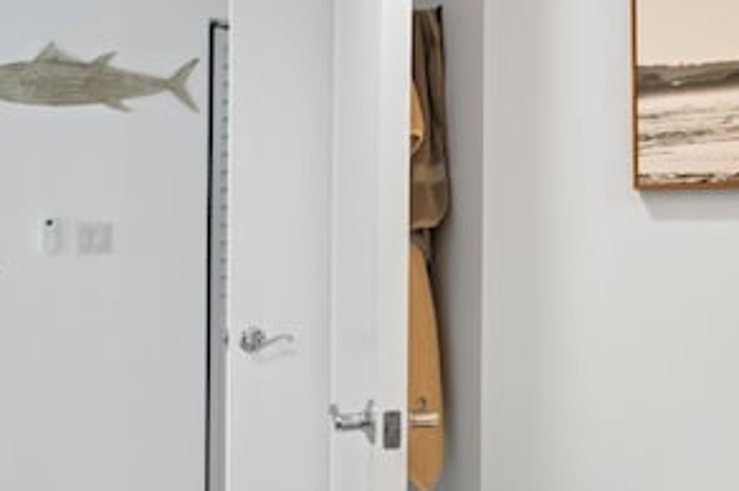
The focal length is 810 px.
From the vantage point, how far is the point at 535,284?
59.6 inches

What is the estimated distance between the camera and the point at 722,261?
1347 millimetres

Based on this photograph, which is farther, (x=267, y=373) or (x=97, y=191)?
(x=97, y=191)

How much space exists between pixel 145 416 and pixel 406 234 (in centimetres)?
227

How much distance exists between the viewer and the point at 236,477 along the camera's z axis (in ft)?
7.07

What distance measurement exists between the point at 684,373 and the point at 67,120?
2454 mm

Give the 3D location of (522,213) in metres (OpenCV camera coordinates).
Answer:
(0.30, -0.06, 1.53)

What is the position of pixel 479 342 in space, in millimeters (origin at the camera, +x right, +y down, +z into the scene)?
(219, 191, 1566)

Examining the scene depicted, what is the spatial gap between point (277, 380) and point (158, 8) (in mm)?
1648

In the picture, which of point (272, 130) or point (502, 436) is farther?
point (272, 130)

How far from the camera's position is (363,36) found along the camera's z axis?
1.41 m

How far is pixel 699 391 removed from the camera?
53.6 inches

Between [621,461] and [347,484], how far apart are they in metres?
0.51

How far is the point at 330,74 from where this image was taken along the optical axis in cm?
223

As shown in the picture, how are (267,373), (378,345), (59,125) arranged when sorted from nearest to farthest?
(378,345) → (267,373) → (59,125)

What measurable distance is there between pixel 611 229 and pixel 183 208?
82.3 inches

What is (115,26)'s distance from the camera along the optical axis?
312 cm

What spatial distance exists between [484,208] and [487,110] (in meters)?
0.19

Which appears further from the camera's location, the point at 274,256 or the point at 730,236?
the point at 274,256

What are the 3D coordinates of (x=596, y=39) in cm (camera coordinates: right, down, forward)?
(42, -38, 147)

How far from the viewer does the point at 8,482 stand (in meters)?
3.06

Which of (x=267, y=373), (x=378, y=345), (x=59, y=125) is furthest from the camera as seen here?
(x=59, y=125)

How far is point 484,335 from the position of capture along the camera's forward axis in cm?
155
